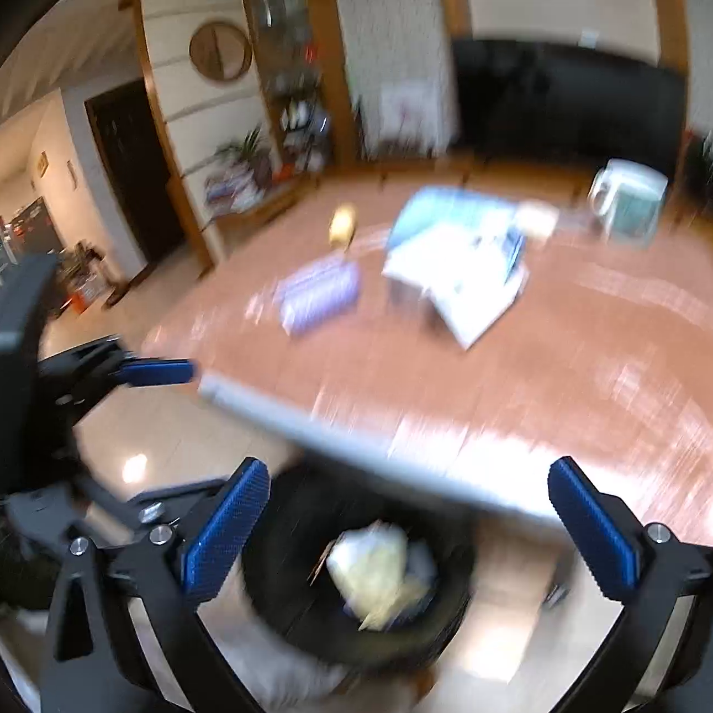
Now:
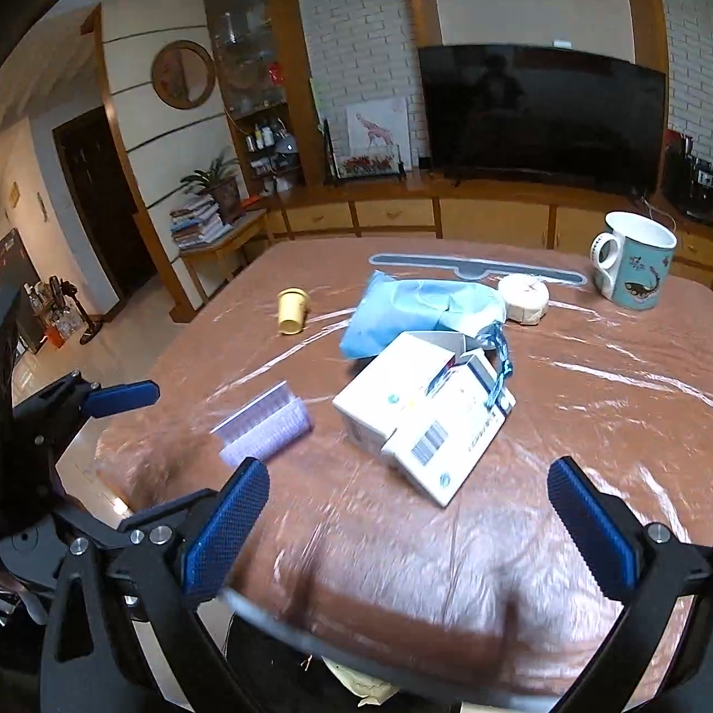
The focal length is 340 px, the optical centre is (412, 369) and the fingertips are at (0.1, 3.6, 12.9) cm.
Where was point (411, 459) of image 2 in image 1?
[442, 305]
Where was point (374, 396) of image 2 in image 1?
[415, 261]
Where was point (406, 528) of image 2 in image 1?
[434, 370]
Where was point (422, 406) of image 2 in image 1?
[455, 266]
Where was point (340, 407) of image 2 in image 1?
[385, 275]
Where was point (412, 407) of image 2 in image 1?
[446, 267]
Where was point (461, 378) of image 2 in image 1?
[487, 248]
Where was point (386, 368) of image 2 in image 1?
[426, 243]
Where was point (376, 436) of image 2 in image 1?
[415, 290]
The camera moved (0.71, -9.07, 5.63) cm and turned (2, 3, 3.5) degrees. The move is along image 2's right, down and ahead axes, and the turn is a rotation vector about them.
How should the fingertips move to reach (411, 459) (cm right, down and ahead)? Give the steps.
In image 1: (442, 305)
Lens distortion: small
Corrected for the turn = (442, 305) rotated by (-2, -3, -3.5) degrees = (420, 316)
Disparity in y = 316 - 459 = -143 px
Pixels from centre = 316 - 369 = -53 px
Depth = (focal length · move down - pixels from centre · move ahead) / disparity = (340 · (-9.07) - (-53) · 5.63) / (-143) = (-3083.8 - (-298.39)) / (-143) = -2785.41 / (-143) = 19.5 cm
Right of the camera ≈ 0.0 cm
Down from the camera ≈ 5.3 cm
Offset = (right, down, depth) - fingertips = (0.0, 5.3, 19.5) - (0.1, 3.6, 12.9) = (-0.1, 1.7, 6.6) cm
Would closing now pinch that exact spot? no
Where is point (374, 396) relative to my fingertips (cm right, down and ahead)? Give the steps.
In image 1: (415, 261)
Lens distortion: small
Corrected for the turn = (415, 261) rotated by (-2, -3, -3.5) degrees = (391, 274)
Disparity in y = 274 - 396 = -122 px
Pixels from centre = 274 - 369 = -95 px
Depth = (focal length · move down - pixels from centre · move ahead) / disparity = (340 · (-9.07) - (-95) · 5.63) / (-122) = (-3083.8 - (-534.85)) / (-122) = -2548.95 / (-122) = 20.9 cm
Right of the camera = (x - centre x) · depth / focal length = (374 - 412) · 20.9 / 340 = -2.3 cm
Down from the camera = (y - centre y) · depth / focal length = (396 - 369) · 20.9 / 340 = 1.7 cm
Offset = (right, down, depth) - fingertips = (-2.3, 1.7, 20.9) - (0.1, 3.6, 12.9) = (-2.4, -1.9, 8.0) cm
Would closing now pinch that exact spot? no
